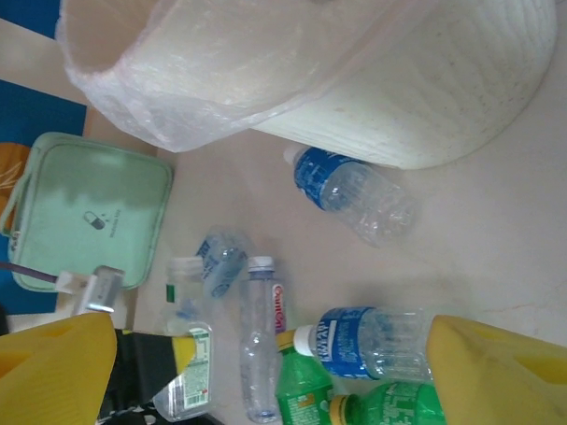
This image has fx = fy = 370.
Relative move from jaws to the yellow cap seen at (283, 338) in centimetres? Just the number. Count right and down and forward as positive. [1.5, 23.8, 21.7]
where's the white cap seen at (302, 333) from the tool tip, lateral vertical and depth
(in centimetres) Just the number. Count right and down and forward as positive. [3.3, 21.7, 20.4]
How far must the end effector travel sideways and vertically to aim directly at the green bottle seen at (304, 388) in centimetres? Just the number. Use signs: + is right and down. [3.4, 25.3]
Along the gripper's pointing direction, would the green bottle seen at (304, 388) lie beyond a 6.8 centimeters advance? yep
